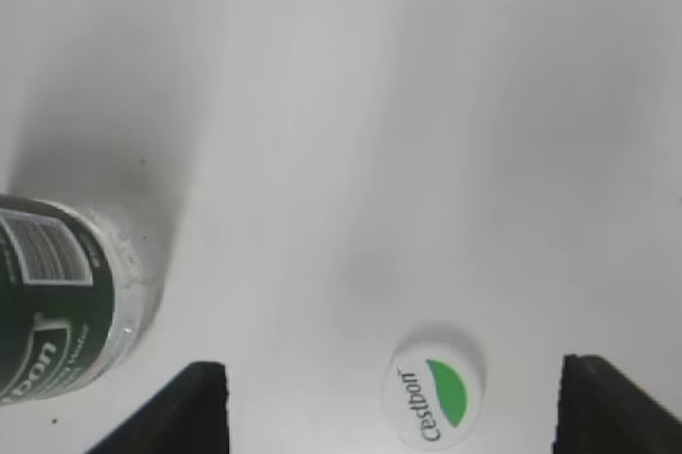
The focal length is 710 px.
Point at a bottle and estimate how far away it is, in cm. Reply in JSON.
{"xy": [49, 286], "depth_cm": 17.7}
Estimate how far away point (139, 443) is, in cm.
9.0
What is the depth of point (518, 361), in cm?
21.9
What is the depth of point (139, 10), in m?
0.226
